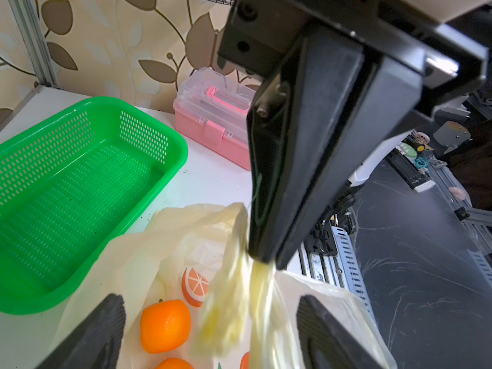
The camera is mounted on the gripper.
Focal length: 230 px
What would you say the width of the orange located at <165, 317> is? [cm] 7.1 cm
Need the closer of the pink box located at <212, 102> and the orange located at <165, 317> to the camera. the orange
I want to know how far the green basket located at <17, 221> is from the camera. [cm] 42.1 cm
